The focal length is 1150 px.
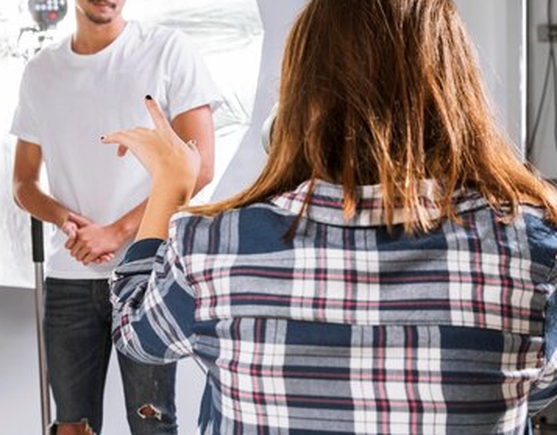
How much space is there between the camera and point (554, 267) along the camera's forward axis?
0.94m

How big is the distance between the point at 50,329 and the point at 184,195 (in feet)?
3.80

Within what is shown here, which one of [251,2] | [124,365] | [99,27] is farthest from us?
[251,2]

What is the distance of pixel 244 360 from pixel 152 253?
8.1 inches

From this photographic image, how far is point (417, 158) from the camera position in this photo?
956 mm

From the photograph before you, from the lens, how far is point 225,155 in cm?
303

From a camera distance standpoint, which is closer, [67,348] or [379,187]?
[379,187]

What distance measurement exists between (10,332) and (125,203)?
987 mm

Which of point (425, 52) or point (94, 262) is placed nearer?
point (425, 52)

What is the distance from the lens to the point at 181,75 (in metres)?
2.38

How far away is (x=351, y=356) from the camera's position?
899 mm

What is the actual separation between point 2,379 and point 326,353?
2.41 m

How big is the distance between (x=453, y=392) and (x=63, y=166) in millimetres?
1635

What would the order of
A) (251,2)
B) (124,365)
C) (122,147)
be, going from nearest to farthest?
(122,147) < (124,365) < (251,2)

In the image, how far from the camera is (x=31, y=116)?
246 centimetres

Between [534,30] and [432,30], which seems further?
[534,30]

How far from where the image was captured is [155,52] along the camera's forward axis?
94.6 inches

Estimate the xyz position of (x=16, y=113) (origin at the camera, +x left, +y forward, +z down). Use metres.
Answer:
(0.56, 2.49, -0.22)

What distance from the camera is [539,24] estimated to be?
13.7 ft

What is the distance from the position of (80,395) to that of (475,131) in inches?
55.9

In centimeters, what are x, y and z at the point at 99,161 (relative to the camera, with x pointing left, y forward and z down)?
(37, 237, -11)

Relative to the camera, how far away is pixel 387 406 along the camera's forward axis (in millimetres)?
892

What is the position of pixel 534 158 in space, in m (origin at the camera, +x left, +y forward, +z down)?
(-0.94, 4.21, -0.22)
